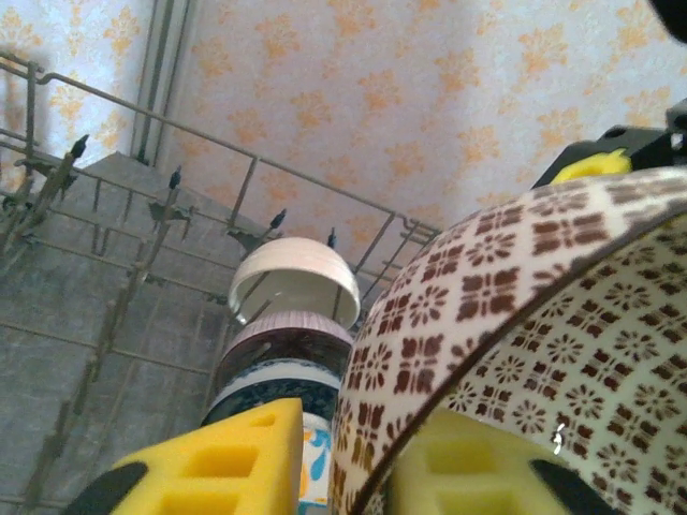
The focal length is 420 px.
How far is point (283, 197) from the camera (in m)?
0.633
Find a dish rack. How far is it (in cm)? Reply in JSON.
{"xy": [115, 279], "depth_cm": 41.8}
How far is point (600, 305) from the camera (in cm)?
11.9
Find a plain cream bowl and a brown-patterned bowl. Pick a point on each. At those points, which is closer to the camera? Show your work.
Plain cream bowl: pixel (308, 265), depth: about 33.7 cm
Brown-patterned bowl: pixel (478, 292), depth: about 5.8 cm
Depths: 5.8 < 33.7
Answer: brown-patterned bowl
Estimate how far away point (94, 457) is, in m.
0.297
